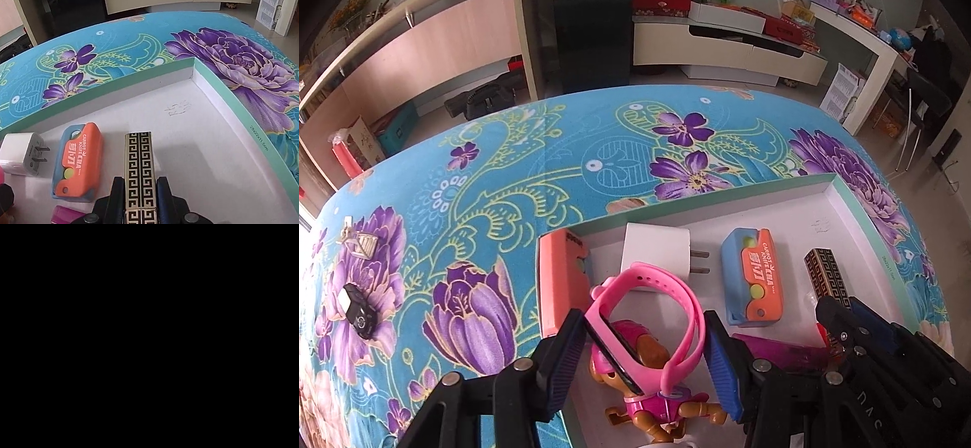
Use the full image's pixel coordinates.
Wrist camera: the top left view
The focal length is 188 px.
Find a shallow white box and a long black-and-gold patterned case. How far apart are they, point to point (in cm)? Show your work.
Shallow white box: at (225, 138), depth ≈ 17.0 cm
Long black-and-gold patterned case: at (140, 169), depth ≈ 12.0 cm
Difference in the image plane ≈ 8.5 cm
Depth difference = 17.0 − 12.0 = 5.0 cm
Total distance = √(difference in the image plane² + depth difference²) = √(8.5² + 5.0²) = 9.9 cm
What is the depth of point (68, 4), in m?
0.89
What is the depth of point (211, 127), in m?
0.18
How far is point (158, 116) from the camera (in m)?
0.19
